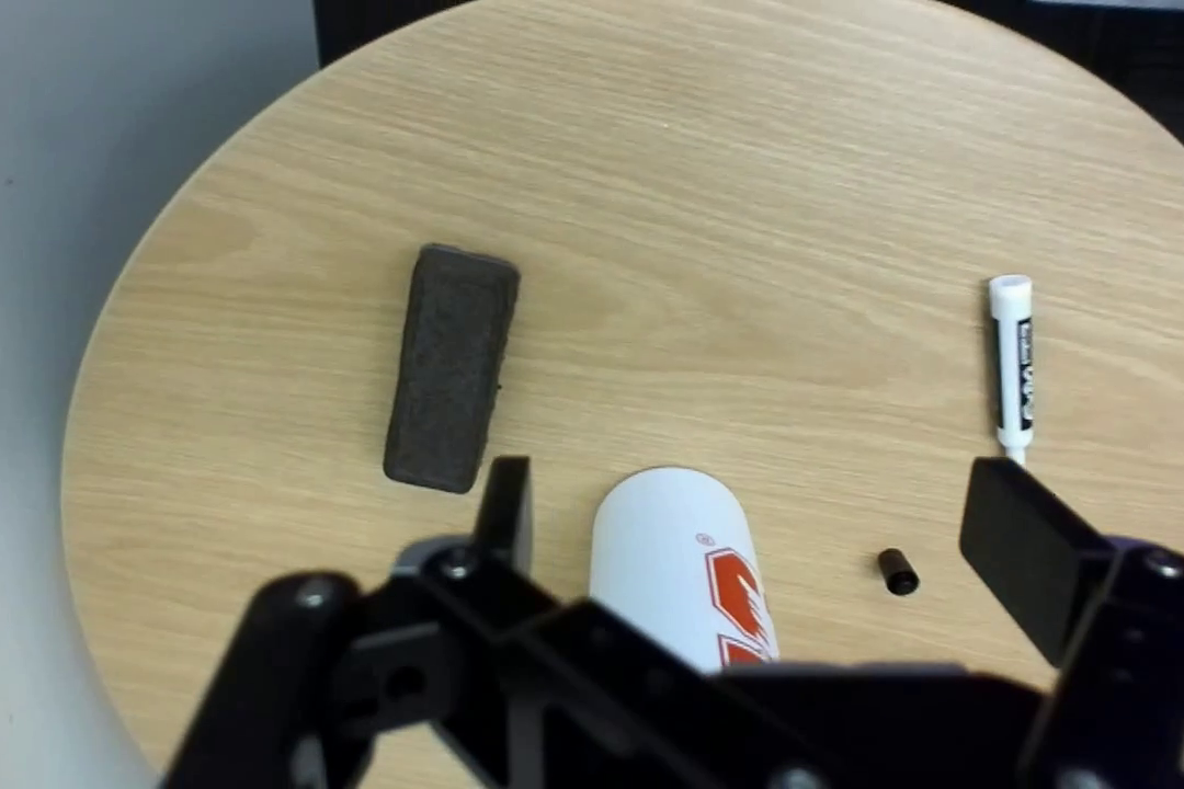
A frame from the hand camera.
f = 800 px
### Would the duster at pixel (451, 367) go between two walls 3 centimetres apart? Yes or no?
no

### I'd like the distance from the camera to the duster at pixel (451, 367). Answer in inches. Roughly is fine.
16 inches

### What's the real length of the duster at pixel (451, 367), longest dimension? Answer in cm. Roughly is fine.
13 centimetres

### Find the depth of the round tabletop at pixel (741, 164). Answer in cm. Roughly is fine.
39 centimetres

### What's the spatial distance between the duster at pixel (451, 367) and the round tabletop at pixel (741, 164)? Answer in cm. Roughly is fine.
17 centimetres

